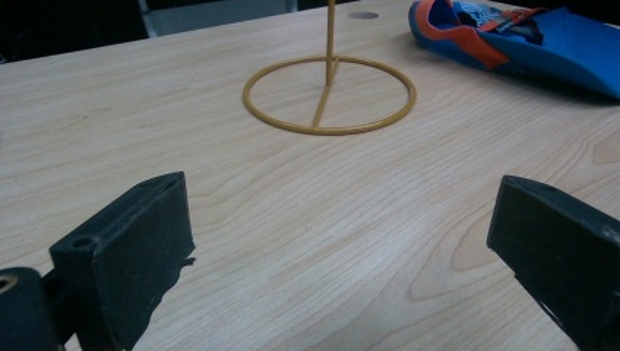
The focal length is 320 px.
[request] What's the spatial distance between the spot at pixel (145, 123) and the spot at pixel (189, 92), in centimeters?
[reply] 5.9 centimeters.
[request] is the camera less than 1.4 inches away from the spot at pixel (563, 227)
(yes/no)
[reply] No.
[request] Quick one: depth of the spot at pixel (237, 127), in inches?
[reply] 10.1 inches.
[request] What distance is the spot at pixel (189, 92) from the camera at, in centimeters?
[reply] 30.7 centimeters.
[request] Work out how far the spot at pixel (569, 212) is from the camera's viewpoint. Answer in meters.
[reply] 0.069 meters.
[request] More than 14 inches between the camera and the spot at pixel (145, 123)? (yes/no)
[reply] No.
